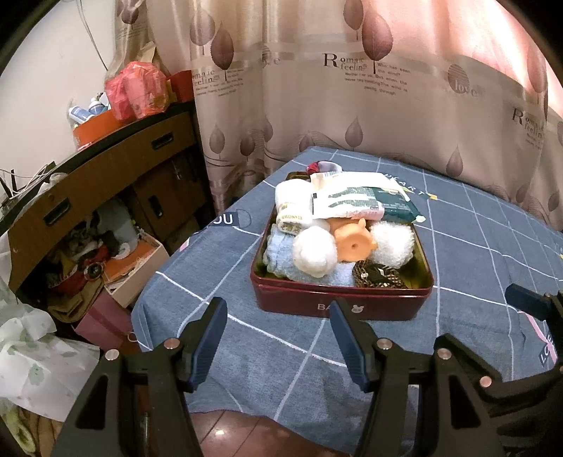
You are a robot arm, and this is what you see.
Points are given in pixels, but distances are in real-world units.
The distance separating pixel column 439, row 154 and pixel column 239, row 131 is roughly 60 cm.
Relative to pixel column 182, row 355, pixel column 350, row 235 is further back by 14 cm.
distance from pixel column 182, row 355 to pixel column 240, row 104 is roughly 70 cm
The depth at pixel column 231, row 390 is 16 cm.
